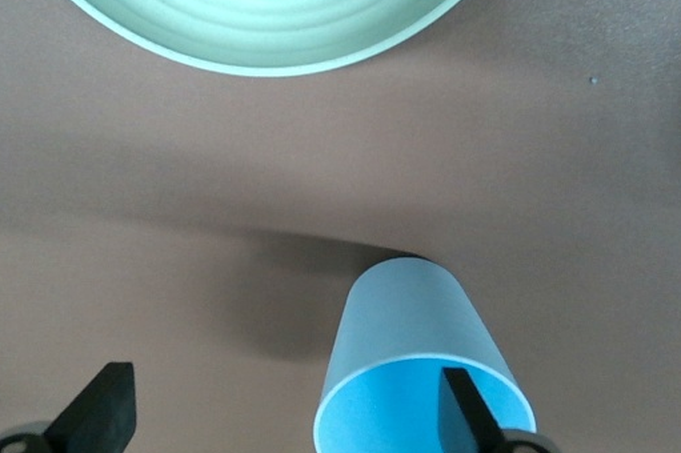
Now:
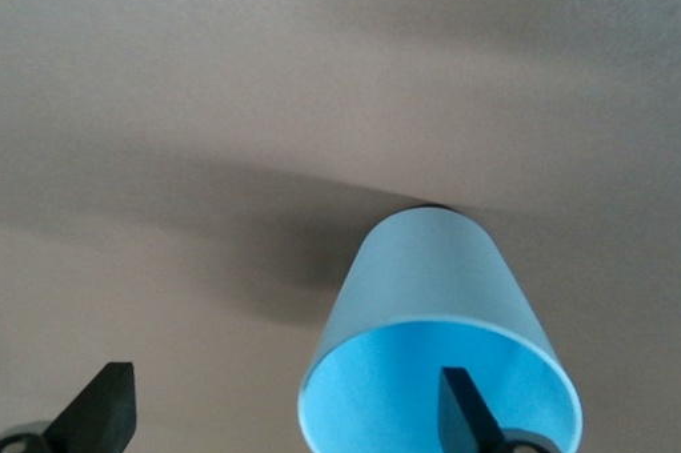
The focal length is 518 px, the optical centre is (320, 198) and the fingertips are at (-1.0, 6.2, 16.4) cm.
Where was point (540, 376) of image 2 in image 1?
[502, 395]
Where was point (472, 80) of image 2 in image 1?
[438, 156]
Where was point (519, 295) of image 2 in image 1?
[483, 330]
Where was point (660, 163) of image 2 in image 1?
[587, 215]
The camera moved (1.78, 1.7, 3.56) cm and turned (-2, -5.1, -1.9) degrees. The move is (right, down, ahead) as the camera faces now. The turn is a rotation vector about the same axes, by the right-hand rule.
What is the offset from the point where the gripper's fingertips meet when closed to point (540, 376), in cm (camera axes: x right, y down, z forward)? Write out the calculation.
In image 1: (502, 395)
Lens distortion: small, but the point shifts too little to triangulate reliably
Depth by eye ≈ 15.8 cm
Right of the camera = (x − centre x) × depth / focal length = (540 − 320) × 15.8 / 518 = 6.7 cm
Down from the camera = (y − centre y) × depth / focal length = (376 − 198) × 15.8 / 518 = 5.4 cm
From the fingertips = (right, down, depth) − fingertips = (6.7, 5.4, 15.8) − (-1.0, 6.2, 16.4) = (7.7, -0.8, -0.6) cm
Is that point where the fingertips would close? no
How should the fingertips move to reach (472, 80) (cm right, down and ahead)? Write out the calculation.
In image 1: (438, 156)
Lens distortion: small
Corrected for the turn = (438, 156) rotated by (2, 5.1, 1.9) degrees = (490, 141)
Shift in y = 141 − 80 = 61 px
Pixels from centre = 141 − 198 = -57 px
Depth = (focal length × move down − pixels from centre × move ahead) / shift = (518 × 1.7 − (-57) × 3.56) / 61 = (880.6 − (-202.92)) / 61 = 1083.52 / 61 = 17.8 cm
Right of the camera = (x − centre x) × depth / focal length = (472 − 320) × 17.8 / 518 = 5.2 cm
Down from the camera = (y − centre y) × depth / focal length = (80 − 198) × 17.8 / 518 = -4.1 cm
From the fingertips = (right, down, depth) − fingertips = (5.2, -4.1, 17.8) − (-1.0, 6.2, 16.4) = (6.2, -10.3, 1.4) cm
Is that point where the fingertips would close? no
